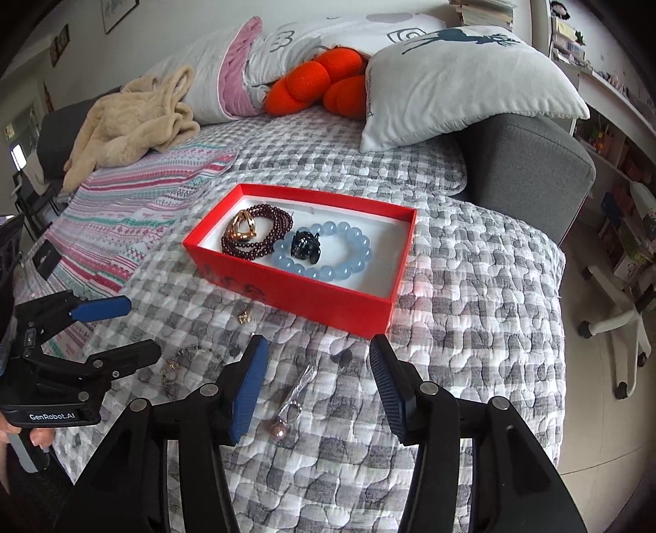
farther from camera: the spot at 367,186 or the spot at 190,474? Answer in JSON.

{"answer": "spot at 367,186"}

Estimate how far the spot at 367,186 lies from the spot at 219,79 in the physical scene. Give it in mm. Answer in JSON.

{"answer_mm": 741}

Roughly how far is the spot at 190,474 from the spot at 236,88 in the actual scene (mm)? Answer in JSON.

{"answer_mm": 948}

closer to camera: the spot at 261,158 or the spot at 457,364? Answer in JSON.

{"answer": "spot at 457,364"}

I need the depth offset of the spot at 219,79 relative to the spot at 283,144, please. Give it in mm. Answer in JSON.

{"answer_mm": 137}

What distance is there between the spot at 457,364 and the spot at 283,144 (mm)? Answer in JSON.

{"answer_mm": 498}

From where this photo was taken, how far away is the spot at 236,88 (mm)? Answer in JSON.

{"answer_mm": 643}

